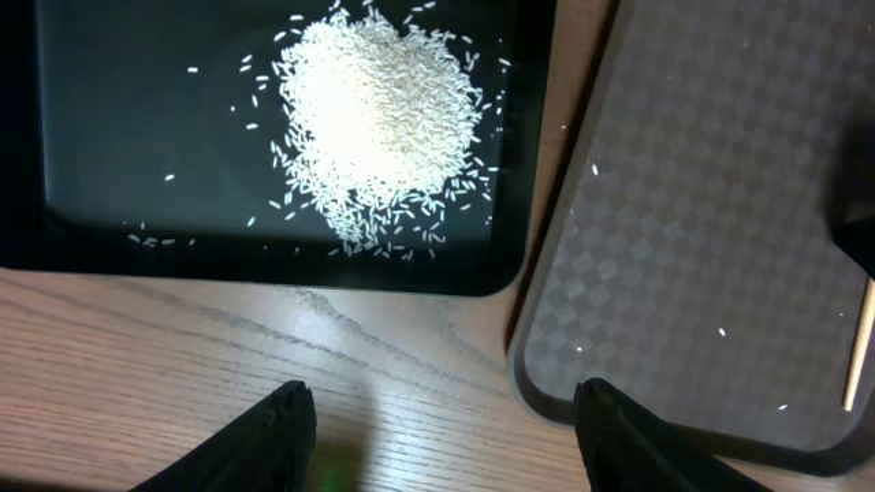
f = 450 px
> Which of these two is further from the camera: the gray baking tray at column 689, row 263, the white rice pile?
gray baking tray
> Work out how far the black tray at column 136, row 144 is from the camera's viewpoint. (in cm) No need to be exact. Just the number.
24
